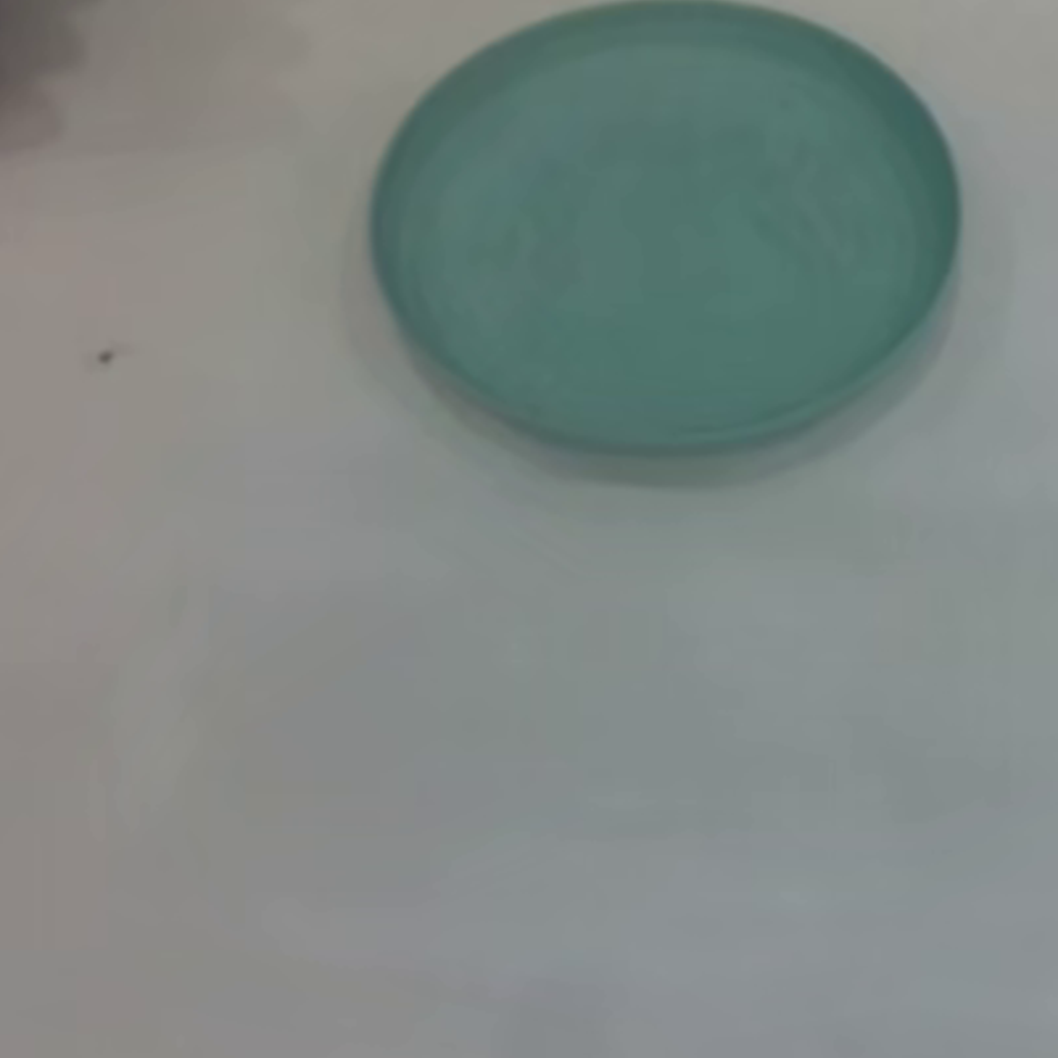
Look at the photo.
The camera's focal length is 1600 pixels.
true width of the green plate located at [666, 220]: 8.0 inches
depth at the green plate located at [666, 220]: 22.6 inches
